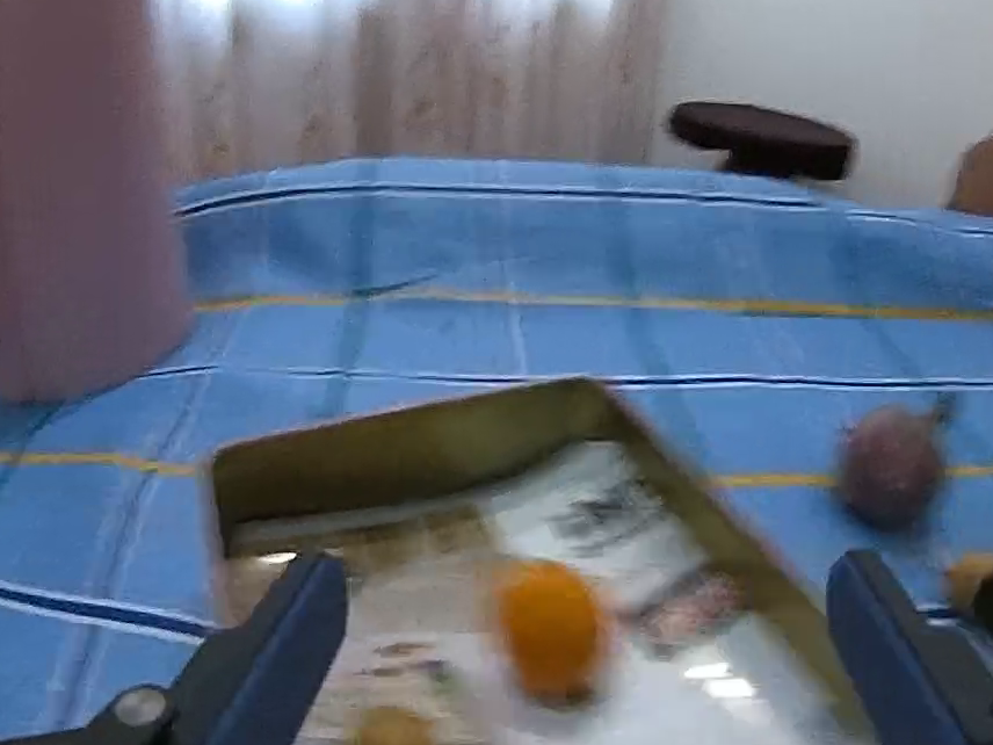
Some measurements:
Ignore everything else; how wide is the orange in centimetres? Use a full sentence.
For the orange, the width is 2.9 cm.

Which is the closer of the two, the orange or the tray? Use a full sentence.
When the orange and the tray are compared by distance to the camera, the closer is the orange.

